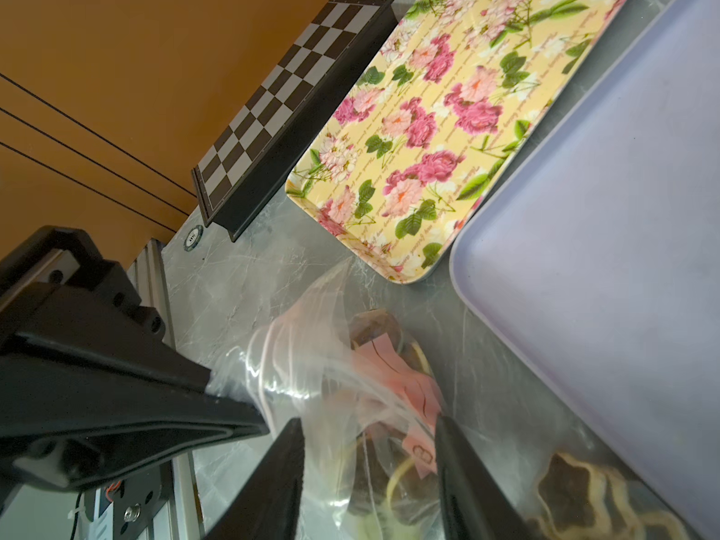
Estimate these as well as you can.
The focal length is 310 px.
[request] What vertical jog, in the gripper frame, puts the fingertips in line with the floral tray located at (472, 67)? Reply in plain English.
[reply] The vertical component of the floral tray's offset from the gripper axis, in the wrist image, is 4.2 inches up.
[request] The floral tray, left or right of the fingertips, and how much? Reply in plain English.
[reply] The left/right displacement of the floral tray relative to the tool tip is 3.4 inches to the right.
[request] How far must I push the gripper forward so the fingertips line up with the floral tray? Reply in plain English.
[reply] To be level with the floral tray, the gripper must still advance 9.8 inches.
